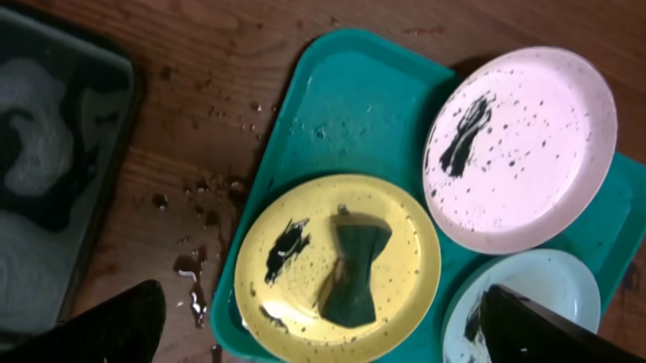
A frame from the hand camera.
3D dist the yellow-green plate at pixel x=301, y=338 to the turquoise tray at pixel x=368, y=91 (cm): 24
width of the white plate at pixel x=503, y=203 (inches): 7
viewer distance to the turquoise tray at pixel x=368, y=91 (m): 0.28
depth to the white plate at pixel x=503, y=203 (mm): 318
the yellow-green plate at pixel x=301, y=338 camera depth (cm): 32
